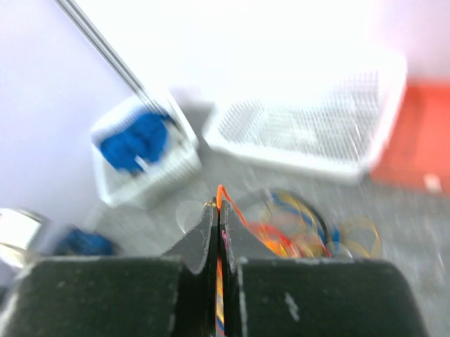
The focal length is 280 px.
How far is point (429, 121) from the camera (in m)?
0.539
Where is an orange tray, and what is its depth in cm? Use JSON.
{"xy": [415, 161], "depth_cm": 50.6}
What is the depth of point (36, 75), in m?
0.695
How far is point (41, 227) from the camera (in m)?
0.337
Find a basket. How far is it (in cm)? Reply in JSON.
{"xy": [119, 189], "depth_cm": 71.1}
